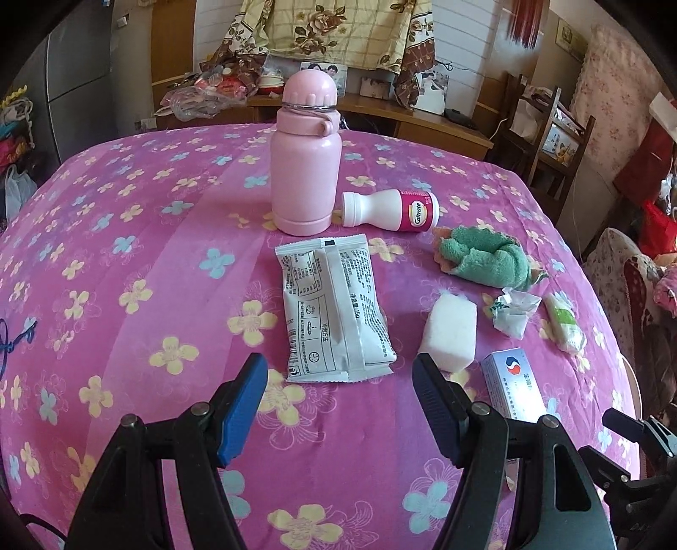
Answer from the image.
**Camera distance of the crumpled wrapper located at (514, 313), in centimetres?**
The crumpled wrapper located at (514, 313) sits about 20.6 cm away.

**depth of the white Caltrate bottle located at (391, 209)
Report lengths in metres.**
Close to 0.263 m.

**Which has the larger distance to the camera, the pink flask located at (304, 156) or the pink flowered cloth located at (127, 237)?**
Looks like the pink flowered cloth.

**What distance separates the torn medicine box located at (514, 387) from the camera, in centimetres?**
I'd estimate 16.6 cm.

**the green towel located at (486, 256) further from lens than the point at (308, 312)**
yes

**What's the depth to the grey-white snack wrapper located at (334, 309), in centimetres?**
Somewhere near 18.6 cm.

